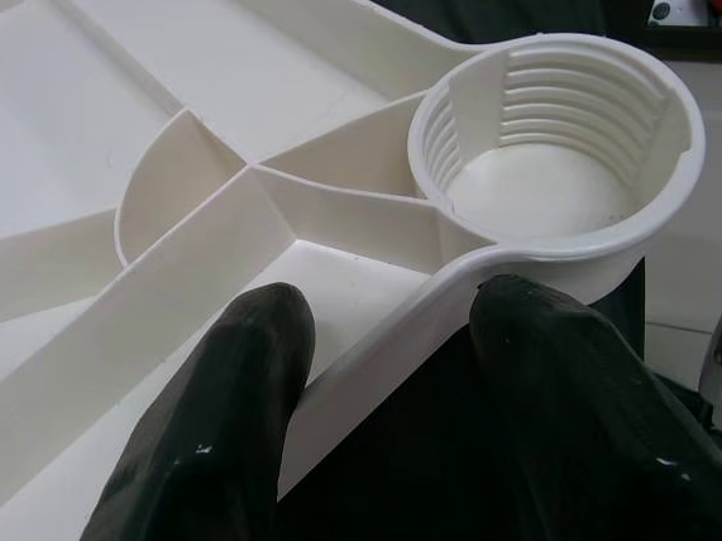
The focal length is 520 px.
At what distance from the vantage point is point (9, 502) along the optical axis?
0.384ft

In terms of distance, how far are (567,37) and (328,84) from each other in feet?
0.233

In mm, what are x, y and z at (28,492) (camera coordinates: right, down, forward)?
(-77, 52, 117)

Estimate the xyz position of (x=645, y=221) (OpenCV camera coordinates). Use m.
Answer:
(0.048, -0.008, 0.088)

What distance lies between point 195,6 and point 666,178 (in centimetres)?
17.3

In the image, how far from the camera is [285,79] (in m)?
0.163

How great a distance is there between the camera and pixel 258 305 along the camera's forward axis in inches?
3.21

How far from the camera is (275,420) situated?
0.071 metres

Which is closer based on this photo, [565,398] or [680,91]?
[565,398]

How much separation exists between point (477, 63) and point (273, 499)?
9.8cm

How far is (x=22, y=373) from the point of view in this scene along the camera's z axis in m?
0.112

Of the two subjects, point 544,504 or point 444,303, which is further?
point 444,303

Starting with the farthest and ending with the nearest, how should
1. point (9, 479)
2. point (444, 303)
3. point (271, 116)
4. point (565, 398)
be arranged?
point (271, 116), point (9, 479), point (444, 303), point (565, 398)

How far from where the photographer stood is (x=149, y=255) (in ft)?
0.378

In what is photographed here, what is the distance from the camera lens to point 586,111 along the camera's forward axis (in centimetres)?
12.0

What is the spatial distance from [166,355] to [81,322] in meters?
0.022

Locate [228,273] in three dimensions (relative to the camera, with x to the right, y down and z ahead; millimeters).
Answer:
(-33, 1, 128)

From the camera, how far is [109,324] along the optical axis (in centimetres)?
11.7

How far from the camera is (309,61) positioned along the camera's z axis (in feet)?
0.538

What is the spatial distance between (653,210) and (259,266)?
90mm

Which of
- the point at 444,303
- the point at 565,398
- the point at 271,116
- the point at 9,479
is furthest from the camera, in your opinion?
the point at 271,116

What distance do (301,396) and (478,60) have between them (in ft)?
0.271
